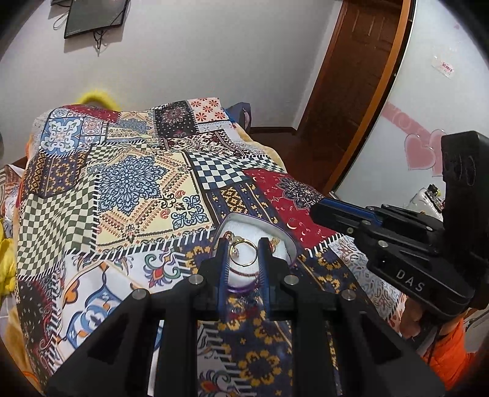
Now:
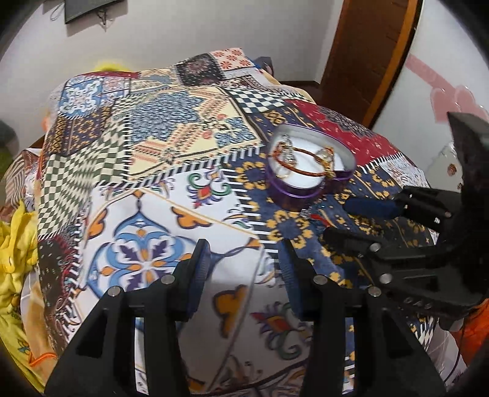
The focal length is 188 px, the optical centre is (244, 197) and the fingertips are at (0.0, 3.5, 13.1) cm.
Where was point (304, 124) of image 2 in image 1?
[258, 204]
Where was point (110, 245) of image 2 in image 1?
[83, 314]
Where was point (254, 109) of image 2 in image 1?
[213, 184]
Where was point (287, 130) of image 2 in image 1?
[237, 218]
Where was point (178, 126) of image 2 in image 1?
[140, 201]
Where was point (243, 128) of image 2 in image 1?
[198, 208]
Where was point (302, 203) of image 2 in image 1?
[238, 294]
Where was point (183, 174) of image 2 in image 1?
[140, 254]
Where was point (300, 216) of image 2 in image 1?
[237, 302]
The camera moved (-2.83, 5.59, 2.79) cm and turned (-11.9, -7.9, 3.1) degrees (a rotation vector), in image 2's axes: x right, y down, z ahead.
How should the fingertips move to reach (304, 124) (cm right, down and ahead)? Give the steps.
Match in image 1: (258, 204)
Lens distortion: too large to triangulate
Estimated depth ≈ 25.4 cm
Right of the camera ≈ 8.8 cm
Down from the camera ≈ -10.8 cm
Offset = (right, down, depth) − fingertips = (8.8, -10.8, 25.4) − (0.0, 3.5, 13.1) = (8.8, -14.3, 12.3) cm
Is that point where the fingertips would close? no
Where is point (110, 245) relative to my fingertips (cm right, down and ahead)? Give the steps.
Match in image 1: (83, 314)
Lens distortion: too large to triangulate
Estimated depth ≈ 11.2 cm
Right of the camera ≈ -10.2 cm
Down from the camera ≈ 3.7 cm
Offset = (right, down, depth) − fingertips = (-10.2, 3.7, 11.2) − (0.0, 3.5, 13.1) = (-10.2, 0.2, -1.9) cm
Is that point where the fingertips would close? no
